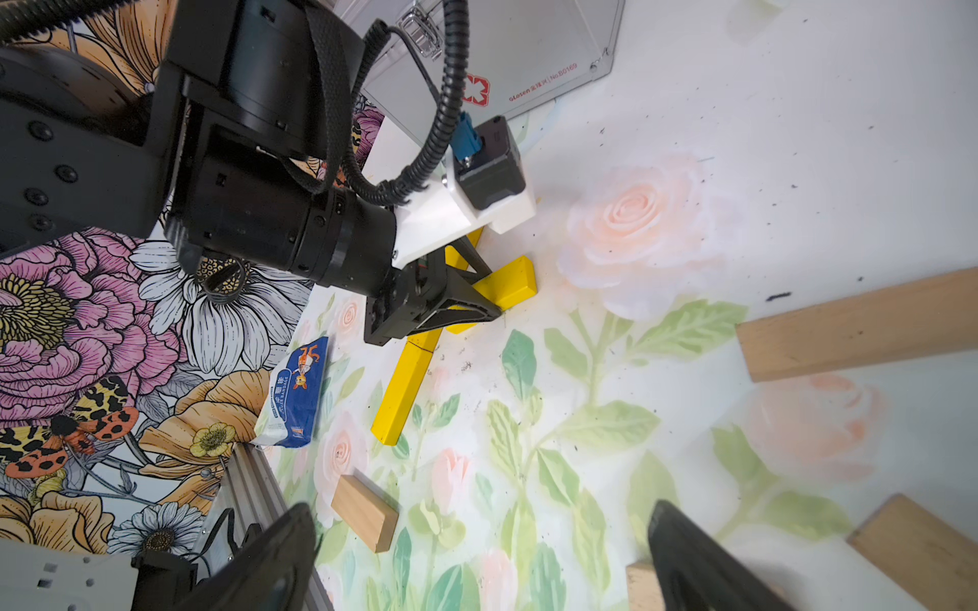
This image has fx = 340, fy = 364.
the pale wood block at <361, 507> left or right of hand:
Left.
approach-axis distance from the fingertips to the pale wood block at <361, 507>:
0.14 m.
